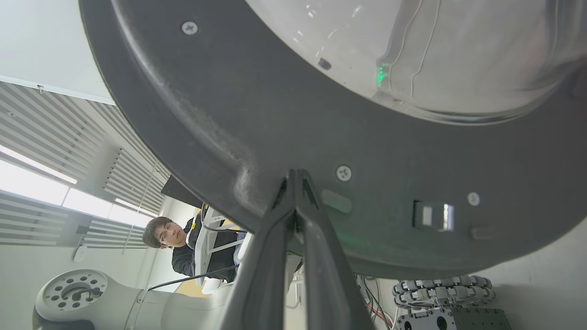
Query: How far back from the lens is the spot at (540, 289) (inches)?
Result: 18.4 in
